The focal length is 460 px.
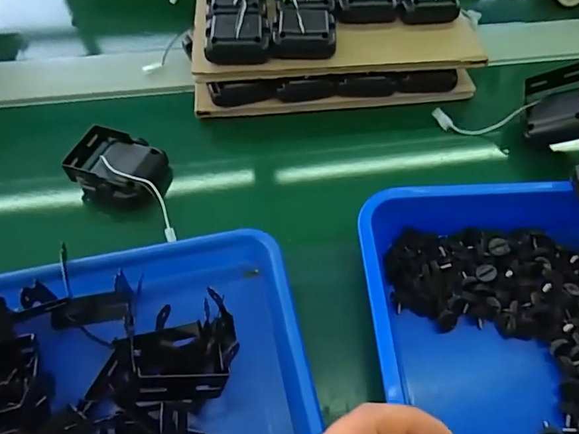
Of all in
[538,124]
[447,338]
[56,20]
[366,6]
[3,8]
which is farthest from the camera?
[56,20]

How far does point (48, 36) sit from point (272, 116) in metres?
0.555

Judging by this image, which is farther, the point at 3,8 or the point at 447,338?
the point at 3,8

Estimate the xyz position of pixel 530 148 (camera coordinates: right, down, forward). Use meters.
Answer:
(0.295, -0.085, 0.553)

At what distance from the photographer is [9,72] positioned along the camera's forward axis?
2.178 ft

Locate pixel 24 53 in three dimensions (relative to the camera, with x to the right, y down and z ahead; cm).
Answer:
(-46.6, -28.9, 82.6)

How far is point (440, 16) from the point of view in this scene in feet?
1.818

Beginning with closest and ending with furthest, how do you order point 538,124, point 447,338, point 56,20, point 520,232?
point 447,338 → point 520,232 → point 538,124 → point 56,20

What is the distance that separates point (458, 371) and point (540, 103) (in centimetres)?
31.7

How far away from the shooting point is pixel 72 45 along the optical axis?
2.951ft

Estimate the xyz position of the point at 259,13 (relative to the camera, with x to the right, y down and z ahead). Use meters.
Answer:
(-0.034, -0.236, 0.529)

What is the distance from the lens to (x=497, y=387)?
0.355 meters

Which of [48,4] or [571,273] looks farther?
[48,4]

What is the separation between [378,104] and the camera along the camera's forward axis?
0.561 m

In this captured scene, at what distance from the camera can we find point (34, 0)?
81.4cm

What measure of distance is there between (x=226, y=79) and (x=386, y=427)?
407 mm

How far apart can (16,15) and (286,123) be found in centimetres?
55.7

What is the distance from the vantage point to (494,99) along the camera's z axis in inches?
33.32

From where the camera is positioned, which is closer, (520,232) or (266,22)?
(520,232)

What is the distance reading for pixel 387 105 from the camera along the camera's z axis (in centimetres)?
56.2

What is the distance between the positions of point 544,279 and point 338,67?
12.14 inches

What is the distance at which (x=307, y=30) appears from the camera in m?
0.497

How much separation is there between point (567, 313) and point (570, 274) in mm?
36
